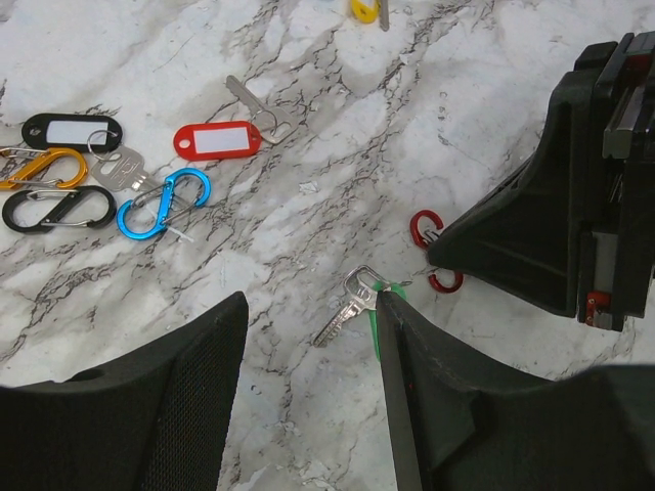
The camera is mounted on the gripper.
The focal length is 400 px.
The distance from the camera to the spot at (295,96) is 25.0 cm.
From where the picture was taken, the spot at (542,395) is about 4.1 cm away.
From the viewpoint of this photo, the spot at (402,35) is 28.2 cm away.
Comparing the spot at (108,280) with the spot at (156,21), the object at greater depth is the spot at (156,21).
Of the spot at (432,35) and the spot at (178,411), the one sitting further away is the spot at (432,35).
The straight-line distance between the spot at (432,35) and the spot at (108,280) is 26.7 cm.
